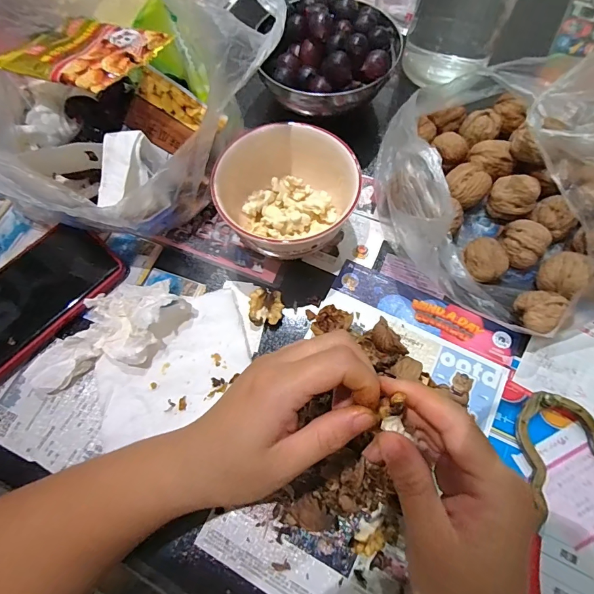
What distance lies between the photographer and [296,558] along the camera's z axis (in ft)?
0.829

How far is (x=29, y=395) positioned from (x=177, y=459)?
18.3 cm

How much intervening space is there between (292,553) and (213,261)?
0.234m

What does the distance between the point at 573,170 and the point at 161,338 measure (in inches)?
14.32

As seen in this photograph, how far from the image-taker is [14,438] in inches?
11.17

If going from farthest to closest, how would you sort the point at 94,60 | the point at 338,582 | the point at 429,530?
1. the point at 94,60
2. the point at 338,582
3. the point at 429,530

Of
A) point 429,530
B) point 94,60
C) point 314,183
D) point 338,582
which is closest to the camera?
point 429,530

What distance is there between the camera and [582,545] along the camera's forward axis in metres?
0.259

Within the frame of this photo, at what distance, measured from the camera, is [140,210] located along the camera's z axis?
27.4cm

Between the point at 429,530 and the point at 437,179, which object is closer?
the point at 429,530

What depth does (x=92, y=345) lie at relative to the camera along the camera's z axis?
11.74 inches

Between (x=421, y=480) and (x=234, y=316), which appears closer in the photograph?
(x=421, y=480)

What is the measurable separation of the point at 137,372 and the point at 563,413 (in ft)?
1.080

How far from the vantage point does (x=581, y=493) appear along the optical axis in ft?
0.890

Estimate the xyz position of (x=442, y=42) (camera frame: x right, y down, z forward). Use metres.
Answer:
(0.142, -0.250, 0.389)

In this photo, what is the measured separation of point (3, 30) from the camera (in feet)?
1.035

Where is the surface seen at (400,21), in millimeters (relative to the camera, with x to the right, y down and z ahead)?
(111, -295, 422)

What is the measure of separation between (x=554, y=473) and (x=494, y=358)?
87 mm

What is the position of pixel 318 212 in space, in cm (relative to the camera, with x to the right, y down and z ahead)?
(1.9, -7.3, 33.5)

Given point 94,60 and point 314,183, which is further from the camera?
point 314,183

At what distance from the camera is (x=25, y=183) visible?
0.256 m

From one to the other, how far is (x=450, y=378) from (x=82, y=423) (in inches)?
11.32

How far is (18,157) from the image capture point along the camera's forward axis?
0.271 meters
